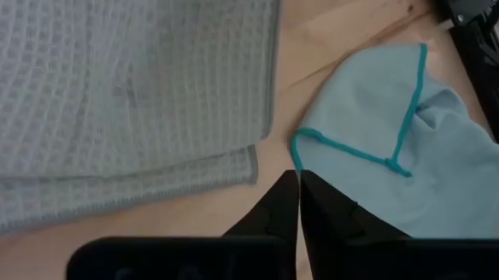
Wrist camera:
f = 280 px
<question>If the gripper moves 1.7 inches in the direction it points, is it still short of the grey towel at 137,57, or not?</question>
<answer>Yes</answer>
<question>quick check: the grey towel at 137,57 left or right of the tool tip</question>
<answer>left</answer>
